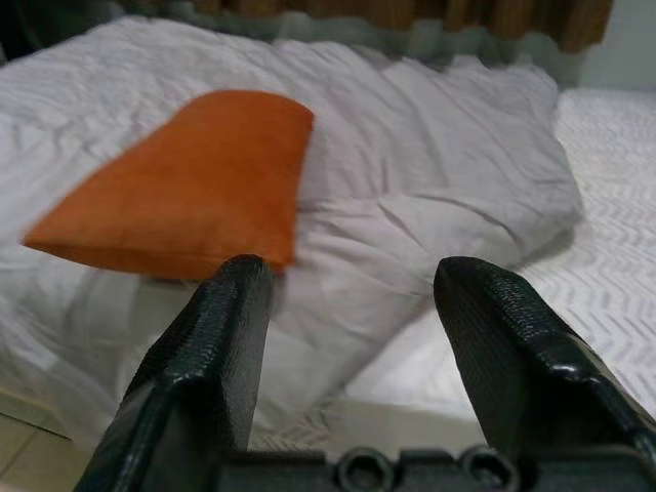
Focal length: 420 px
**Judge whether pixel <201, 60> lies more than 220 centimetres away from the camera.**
no

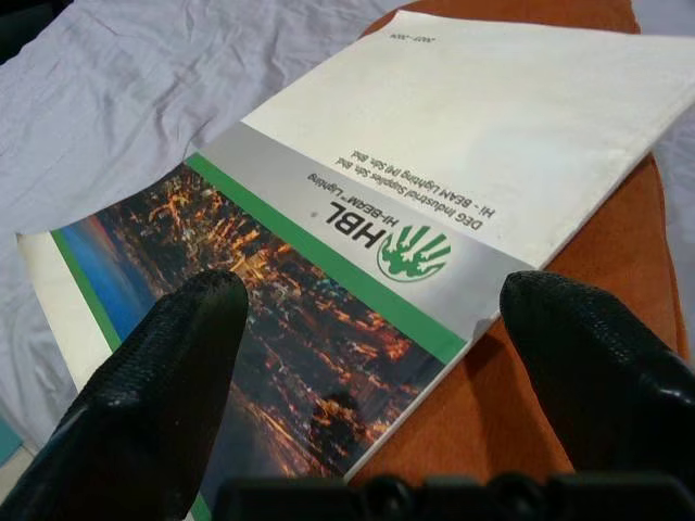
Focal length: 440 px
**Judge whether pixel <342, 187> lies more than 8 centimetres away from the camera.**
yes

